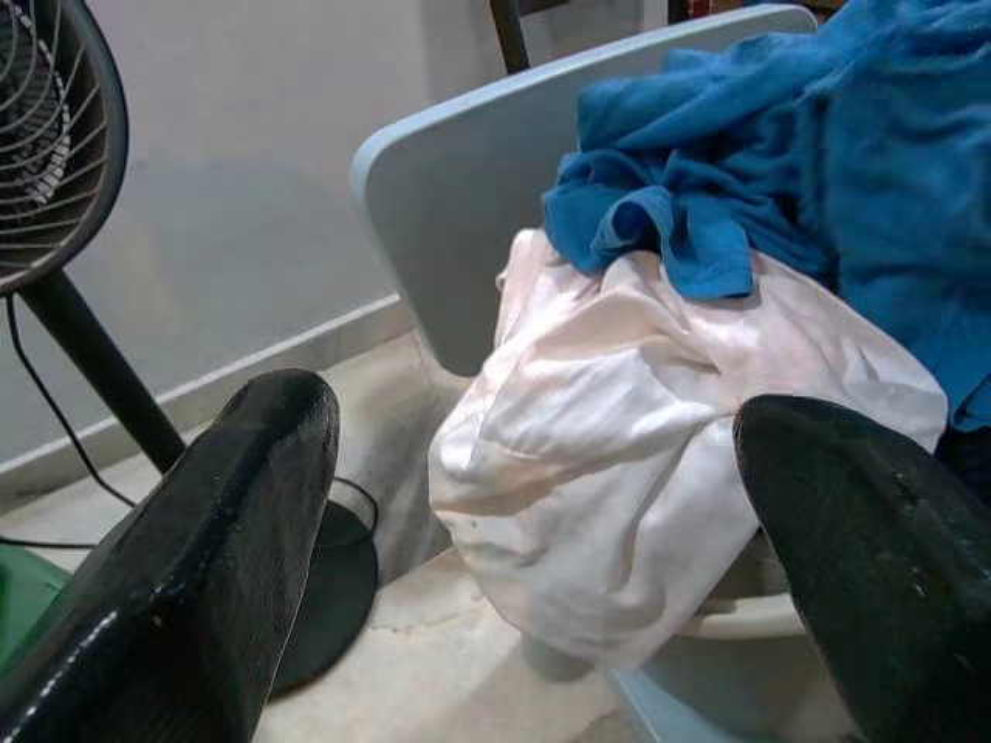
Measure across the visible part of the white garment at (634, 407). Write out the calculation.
Physical size ≈ 18.1 cm
Edges: (454, 540), (809, 280)
Size in the image = √((809 - 454)² + (540 - 280)²) = 440 px
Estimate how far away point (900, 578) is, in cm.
6.4
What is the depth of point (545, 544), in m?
0.24
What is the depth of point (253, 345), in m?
1.10
